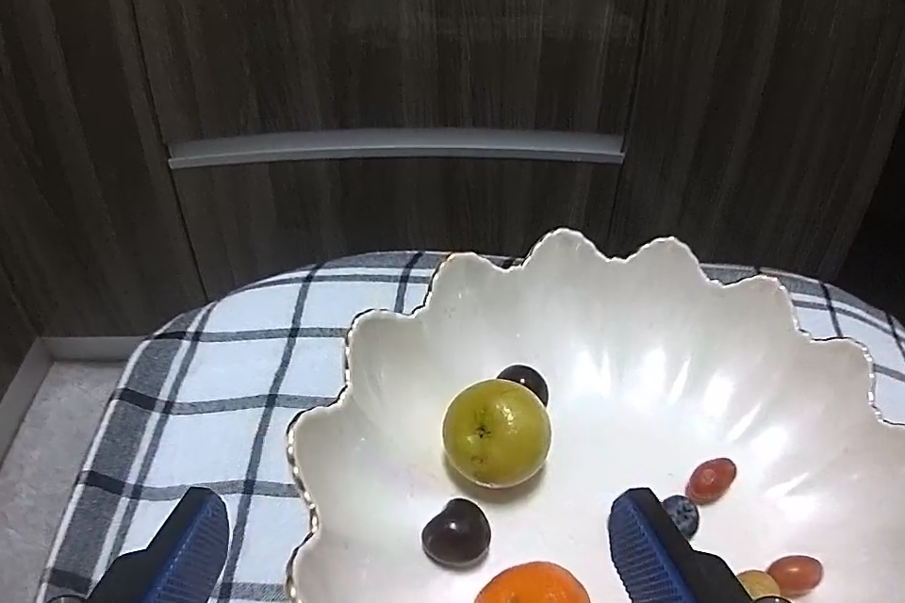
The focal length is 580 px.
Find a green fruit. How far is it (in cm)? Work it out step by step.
Pixel: (496, 430)
Edge pixels: (442, 432), (550, 432)
Size in the image = 550 - 442 = 108 px
True size ≈ 4.6 cm
Depth = focal length × true size / size in the image = 580 × 4.6 / 108 = 24.7 cm
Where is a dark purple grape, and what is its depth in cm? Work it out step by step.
Pixel: (453, 535)
Edge pixels: (434, 562), (483, 513)
Size in the image = √((483 - 434)² + (562 - 513)²) = 69 px
True size ≈ 2.8 cm
Depth = focal length × true size / size in the image = 580 × 2.8 / 69 = 23.5 cm
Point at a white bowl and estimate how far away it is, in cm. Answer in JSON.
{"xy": [663, 366], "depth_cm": 29.7}
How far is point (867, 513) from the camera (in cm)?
20.4
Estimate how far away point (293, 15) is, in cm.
55.5
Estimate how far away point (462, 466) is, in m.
0.24
